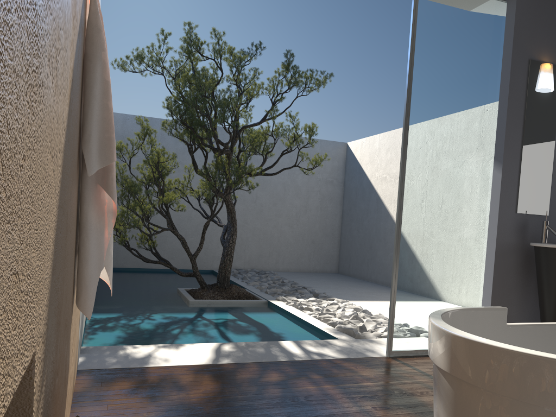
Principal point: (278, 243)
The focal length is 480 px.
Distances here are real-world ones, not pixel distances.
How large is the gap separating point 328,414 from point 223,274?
12.6ft

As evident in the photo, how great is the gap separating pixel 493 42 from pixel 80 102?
3440 mm

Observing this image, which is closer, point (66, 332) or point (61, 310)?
point (61, 310)

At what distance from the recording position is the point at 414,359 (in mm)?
3782

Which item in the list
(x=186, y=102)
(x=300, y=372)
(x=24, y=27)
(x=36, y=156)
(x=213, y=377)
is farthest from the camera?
(x=186, y=102)

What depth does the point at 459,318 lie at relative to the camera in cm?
191

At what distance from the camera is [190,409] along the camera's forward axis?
2.52m

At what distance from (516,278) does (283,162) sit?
617 centimetres

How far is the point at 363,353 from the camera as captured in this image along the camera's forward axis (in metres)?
3.86

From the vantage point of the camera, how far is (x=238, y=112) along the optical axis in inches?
198

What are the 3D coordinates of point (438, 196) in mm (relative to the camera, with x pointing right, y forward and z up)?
(1300, 3892, 377)

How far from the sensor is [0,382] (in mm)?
597

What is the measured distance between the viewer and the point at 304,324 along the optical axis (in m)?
5.05

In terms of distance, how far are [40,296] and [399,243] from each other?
10.4 ft

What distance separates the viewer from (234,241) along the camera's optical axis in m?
6.30

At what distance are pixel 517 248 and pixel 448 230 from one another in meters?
0.65

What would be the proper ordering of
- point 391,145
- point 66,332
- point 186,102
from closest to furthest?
point 66,332
point 186,102
point 391,145

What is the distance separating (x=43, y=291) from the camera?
1.00 m

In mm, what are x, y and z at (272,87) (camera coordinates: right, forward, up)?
(-70, 5865, 1908)

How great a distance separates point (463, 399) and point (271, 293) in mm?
5255

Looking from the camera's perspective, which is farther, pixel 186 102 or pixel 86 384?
pixel 186 102

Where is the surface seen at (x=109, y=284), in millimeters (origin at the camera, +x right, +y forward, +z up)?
(-943, 2694, -229)

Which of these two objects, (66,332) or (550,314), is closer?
(66,332)
